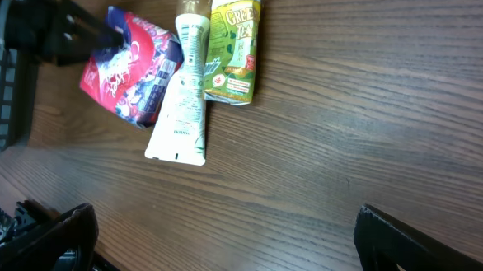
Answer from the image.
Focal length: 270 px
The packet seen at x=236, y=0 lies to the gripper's right.
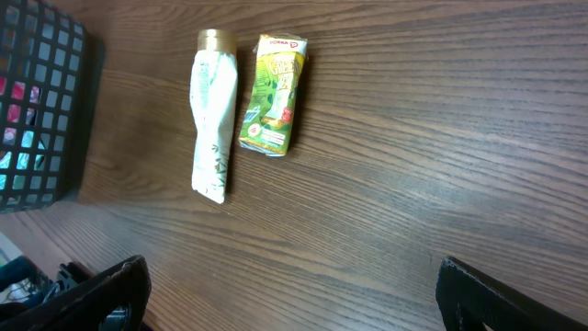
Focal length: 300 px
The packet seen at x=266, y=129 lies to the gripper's left.
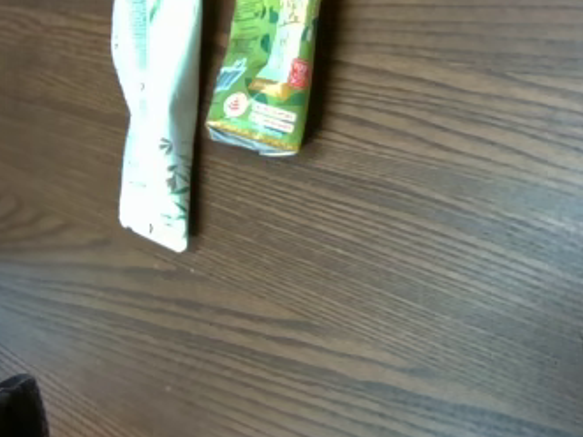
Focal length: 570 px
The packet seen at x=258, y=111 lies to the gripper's left.
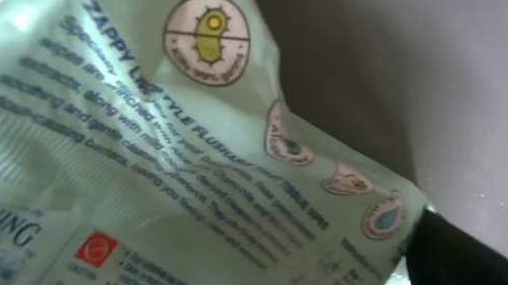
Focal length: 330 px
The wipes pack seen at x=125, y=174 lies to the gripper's left.
